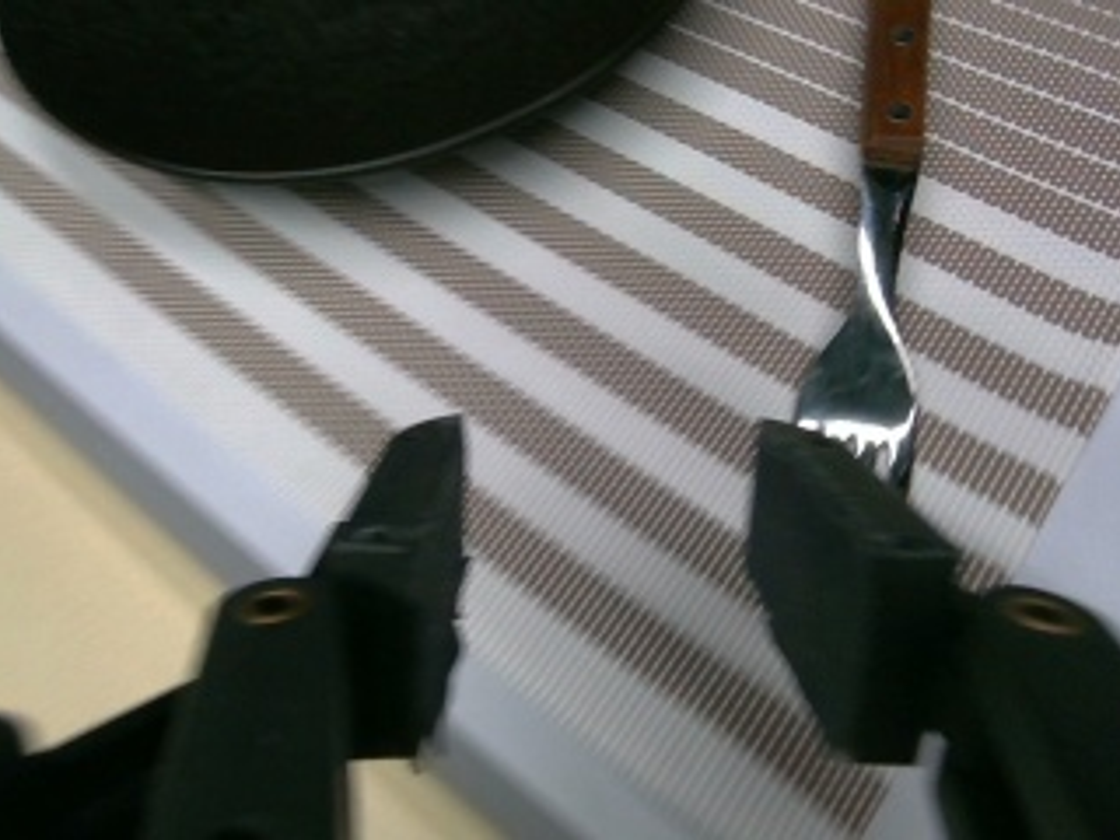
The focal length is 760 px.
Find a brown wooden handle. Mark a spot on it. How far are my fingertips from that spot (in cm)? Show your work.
Where the fingertips would meet: pixel (594, 464), depth ≈ 11.2 cm
Brown wooden handle: pixel (894, 131), depth ≈ 17.1 cm
Ahead = object depth - fingertip depth = 17.1 - 11.2 = 5.9 cm
Right of the fingertips ≈ 7.2 cm
Down from the fingertips ≈ -7.2 cm
Total distance = √(ahead² + right² + down²) = √(5.9² + 7.2² + (-7.2)²) = 11.8 cm
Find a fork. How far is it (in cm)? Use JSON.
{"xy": [859, 393], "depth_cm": 16.1}
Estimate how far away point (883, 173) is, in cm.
17.4
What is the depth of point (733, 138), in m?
0.195
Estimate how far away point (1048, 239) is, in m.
0.174
